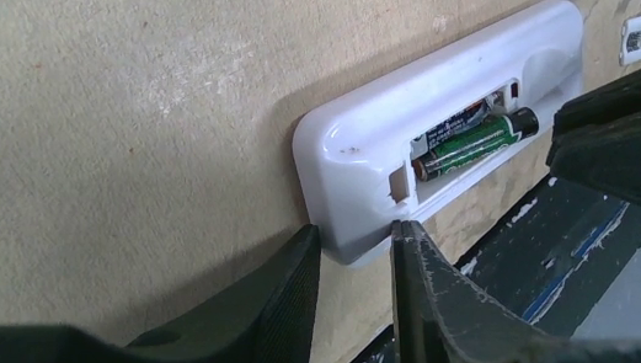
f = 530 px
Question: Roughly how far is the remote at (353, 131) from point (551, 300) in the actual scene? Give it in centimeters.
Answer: 19.0 centimeters

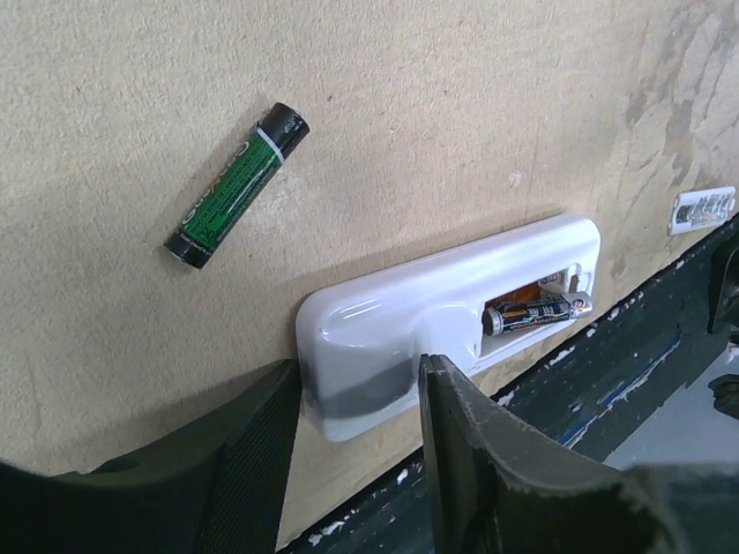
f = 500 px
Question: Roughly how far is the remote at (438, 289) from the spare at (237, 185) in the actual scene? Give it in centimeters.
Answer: 6.9 centimeters

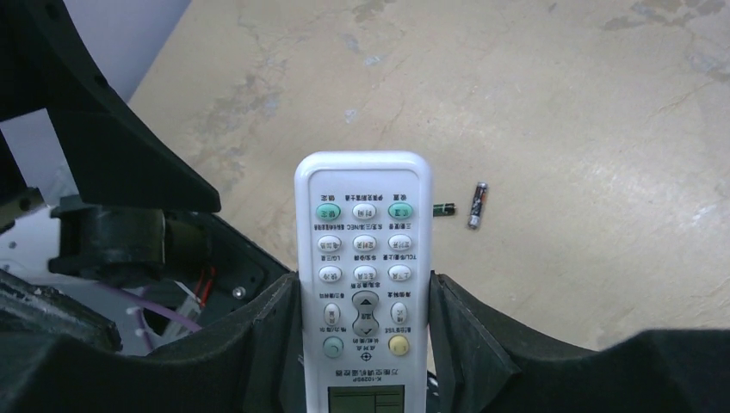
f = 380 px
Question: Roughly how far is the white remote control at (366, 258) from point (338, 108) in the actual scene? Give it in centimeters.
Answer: 32.6 centimeters

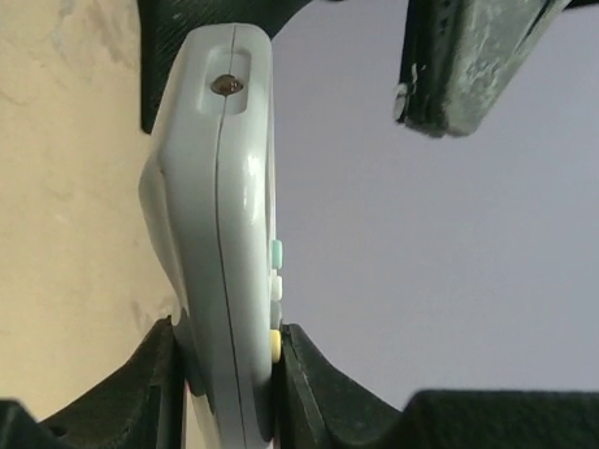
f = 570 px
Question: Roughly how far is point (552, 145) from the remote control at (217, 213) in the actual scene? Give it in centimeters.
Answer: 78.3 centimeters

